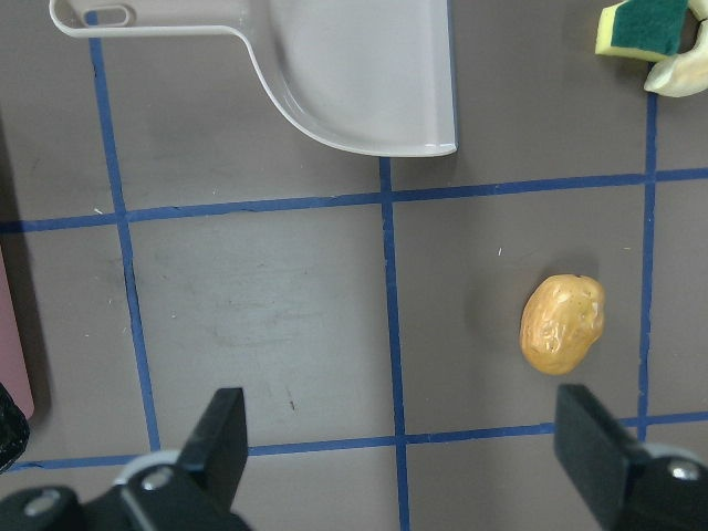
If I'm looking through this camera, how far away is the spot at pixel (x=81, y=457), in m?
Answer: I'd estimate 0.504 meters.
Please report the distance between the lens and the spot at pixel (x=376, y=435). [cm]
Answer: 50.6 centimeters.
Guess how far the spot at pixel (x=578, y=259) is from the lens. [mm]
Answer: 478 millimeters, roughly.
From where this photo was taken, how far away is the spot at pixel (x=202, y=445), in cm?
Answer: 11.1 centimeters or so.
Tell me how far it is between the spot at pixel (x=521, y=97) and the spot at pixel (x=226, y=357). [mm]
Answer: 358 millimeters
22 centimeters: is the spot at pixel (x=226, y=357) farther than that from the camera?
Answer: Yes.
